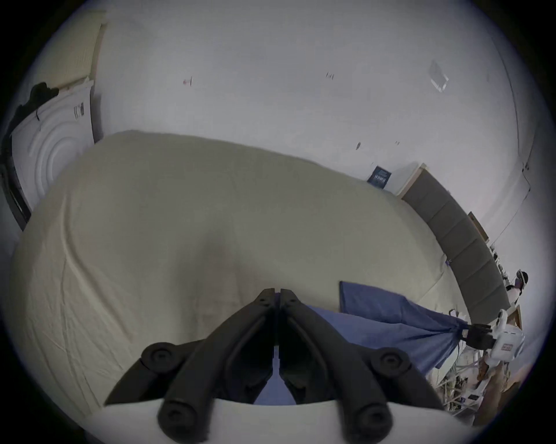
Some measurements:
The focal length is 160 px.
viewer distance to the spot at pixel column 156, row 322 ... 18.8 cm
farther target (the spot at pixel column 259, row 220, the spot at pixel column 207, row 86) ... the spot at pixel column 207, row 86
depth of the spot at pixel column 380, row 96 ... 60.1 cm
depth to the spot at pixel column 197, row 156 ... 55.3 cm
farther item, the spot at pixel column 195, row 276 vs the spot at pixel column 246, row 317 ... the spot at pixel column 195, row 276
